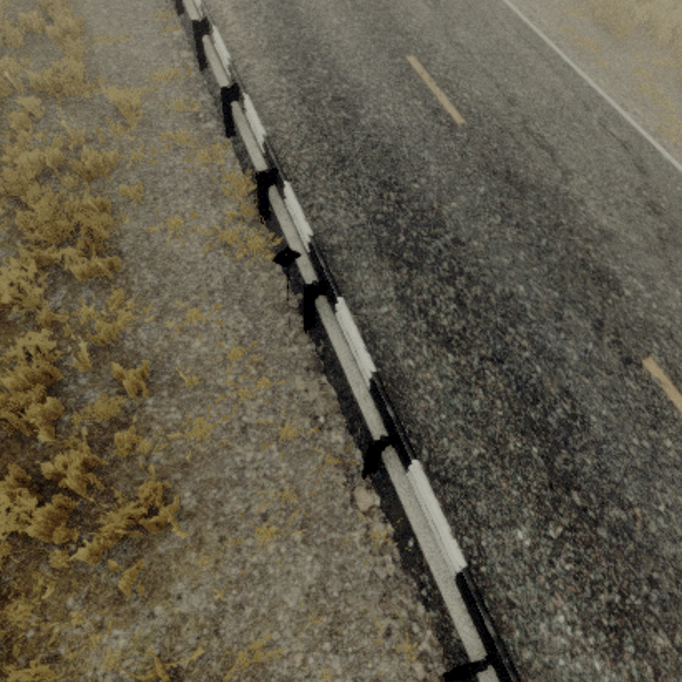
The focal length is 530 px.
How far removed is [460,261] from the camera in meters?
7.31

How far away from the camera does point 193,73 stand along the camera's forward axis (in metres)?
9.77

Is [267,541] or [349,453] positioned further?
[349,453]

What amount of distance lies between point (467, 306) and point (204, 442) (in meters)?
3.62

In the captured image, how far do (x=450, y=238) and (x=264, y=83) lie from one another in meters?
4.65

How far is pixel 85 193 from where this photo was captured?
296 inches

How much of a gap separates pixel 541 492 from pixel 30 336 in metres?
5.75

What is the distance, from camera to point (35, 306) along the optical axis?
6.68 m

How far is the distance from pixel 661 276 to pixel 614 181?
213 cm

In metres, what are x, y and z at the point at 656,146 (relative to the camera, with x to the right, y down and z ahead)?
(5.98, -3.68, 9.36)

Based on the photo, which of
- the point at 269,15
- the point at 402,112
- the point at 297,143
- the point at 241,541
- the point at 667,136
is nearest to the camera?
the point at 241,541

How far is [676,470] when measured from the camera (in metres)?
5.71

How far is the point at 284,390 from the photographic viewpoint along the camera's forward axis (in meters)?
6.38

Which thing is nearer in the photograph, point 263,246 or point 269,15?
point 263,246

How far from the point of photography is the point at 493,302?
22.7 feet

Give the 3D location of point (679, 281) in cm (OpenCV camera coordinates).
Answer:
(502, -89, 735)

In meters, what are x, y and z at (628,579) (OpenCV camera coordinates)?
(2.88, 2.38, 5.10)

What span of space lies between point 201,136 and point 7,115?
9.17 feet

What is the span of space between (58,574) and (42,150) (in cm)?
624

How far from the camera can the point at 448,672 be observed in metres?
4.61

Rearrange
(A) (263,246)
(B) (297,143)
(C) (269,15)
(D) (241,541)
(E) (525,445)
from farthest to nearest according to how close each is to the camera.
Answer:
1. (C) (269,15)
2. (B) (297,143)
3. (A) (263,246)
4. (E) (525,445)
5. (D) (241,541)

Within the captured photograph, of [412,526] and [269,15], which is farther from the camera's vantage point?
[269,15]

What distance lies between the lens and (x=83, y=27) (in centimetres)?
1040
